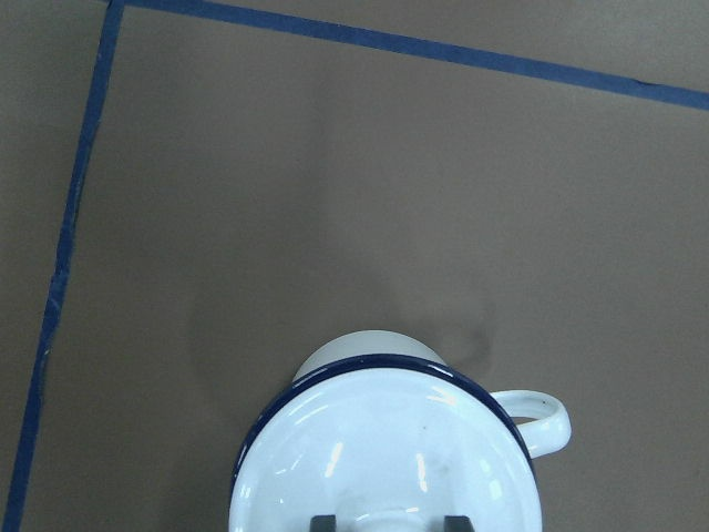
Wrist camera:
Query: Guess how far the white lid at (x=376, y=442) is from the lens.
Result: 16.2 centimetres
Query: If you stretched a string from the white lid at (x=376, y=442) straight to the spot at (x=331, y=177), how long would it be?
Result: 16.7 centimetres
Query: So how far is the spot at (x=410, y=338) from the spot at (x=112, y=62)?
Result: 23.0 centimetres
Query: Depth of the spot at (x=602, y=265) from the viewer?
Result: 28.5 centimetres
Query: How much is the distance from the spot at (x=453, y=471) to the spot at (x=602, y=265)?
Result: 17.5 centimetres
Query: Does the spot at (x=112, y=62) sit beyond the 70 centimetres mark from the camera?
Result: nope
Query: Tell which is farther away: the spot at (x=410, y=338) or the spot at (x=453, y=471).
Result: the spot at (x=410, y=338)
